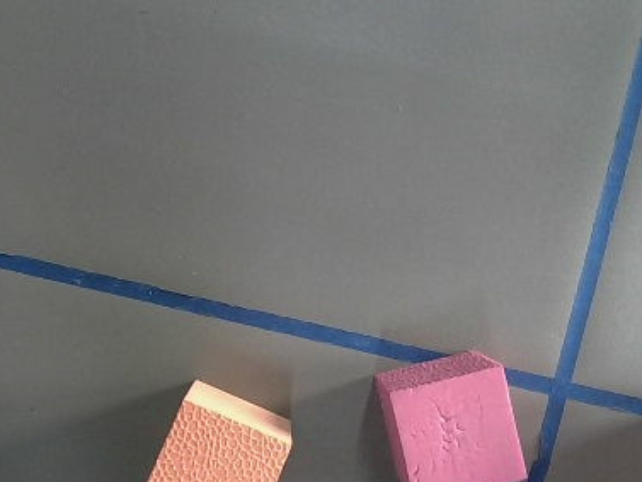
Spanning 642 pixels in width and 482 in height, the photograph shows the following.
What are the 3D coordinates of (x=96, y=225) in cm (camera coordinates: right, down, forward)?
(-12.9, -0.9, 44.7)

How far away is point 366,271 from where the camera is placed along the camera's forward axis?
45.6 centimetres

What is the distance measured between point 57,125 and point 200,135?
8.1 cm

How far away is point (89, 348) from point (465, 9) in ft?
0.949

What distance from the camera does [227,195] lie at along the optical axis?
452mm

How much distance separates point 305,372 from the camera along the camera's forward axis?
1.483 feet

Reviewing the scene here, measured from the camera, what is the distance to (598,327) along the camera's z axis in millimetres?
463

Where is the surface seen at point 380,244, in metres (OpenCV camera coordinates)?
(0.034, 0.002, 0.457)

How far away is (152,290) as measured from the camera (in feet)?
1.470

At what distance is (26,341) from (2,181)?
0.092m

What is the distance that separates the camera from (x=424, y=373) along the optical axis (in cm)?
42.2

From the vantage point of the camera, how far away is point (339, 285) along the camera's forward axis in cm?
45.5

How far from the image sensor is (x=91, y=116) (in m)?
0.448

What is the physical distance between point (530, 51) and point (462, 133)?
0.060m

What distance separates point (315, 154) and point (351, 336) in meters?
0.107

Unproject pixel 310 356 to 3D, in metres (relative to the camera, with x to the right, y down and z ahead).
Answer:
(-0.006, 0.067, 0.453)

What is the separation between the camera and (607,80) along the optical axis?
1.528ft
